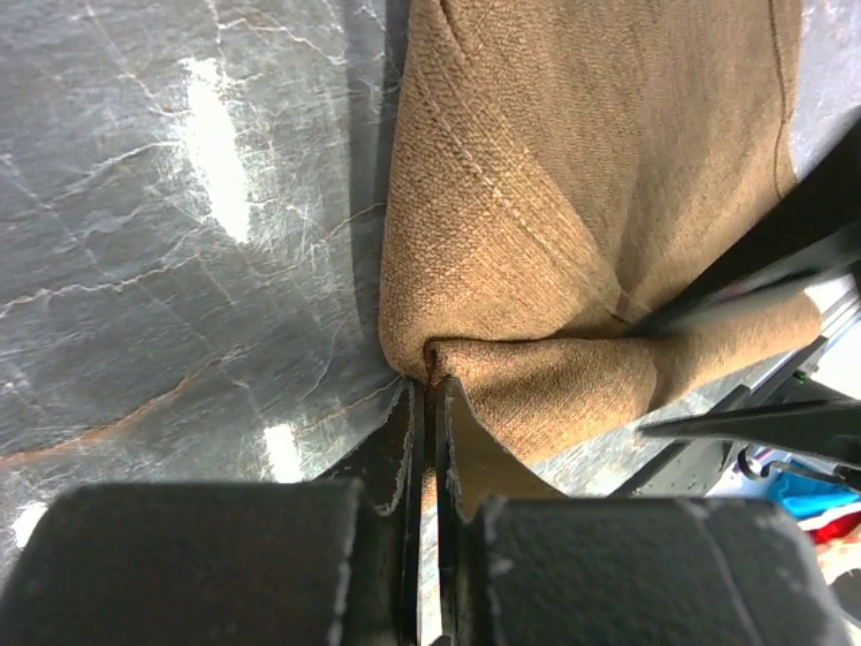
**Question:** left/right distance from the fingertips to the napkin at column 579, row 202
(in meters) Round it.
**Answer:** About 0.05 meters right, I think.

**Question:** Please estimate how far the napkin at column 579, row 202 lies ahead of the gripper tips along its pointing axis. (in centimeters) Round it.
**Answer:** 6 centimeters ahead.

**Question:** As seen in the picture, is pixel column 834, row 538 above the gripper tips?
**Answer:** No.

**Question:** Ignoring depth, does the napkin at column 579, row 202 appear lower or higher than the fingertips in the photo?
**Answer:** In the photo, the napkin at column 579, row 202 appears higher than the fingertips.

